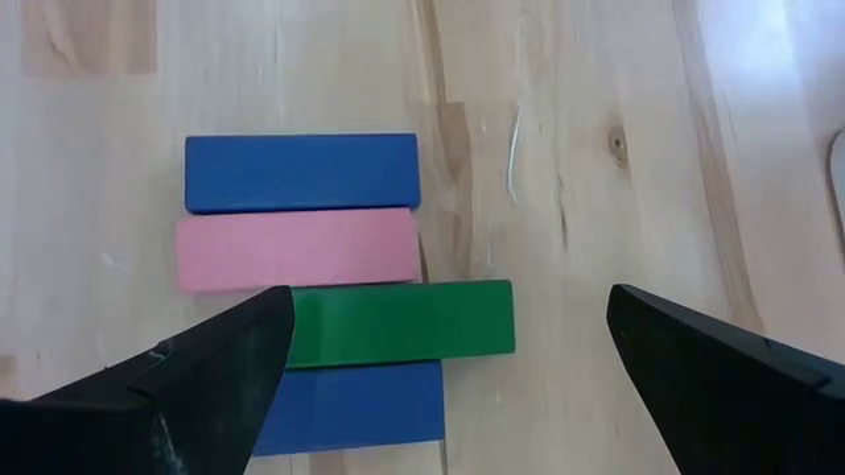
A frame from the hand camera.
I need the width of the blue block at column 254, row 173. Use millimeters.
24 mm
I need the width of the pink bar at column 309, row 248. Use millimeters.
23 mm
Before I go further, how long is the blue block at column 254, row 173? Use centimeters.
7.3 cm
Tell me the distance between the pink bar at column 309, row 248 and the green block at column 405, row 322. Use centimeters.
3.8 cm
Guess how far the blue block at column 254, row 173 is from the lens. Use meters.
0.136 m
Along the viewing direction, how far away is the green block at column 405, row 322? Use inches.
5.4 in
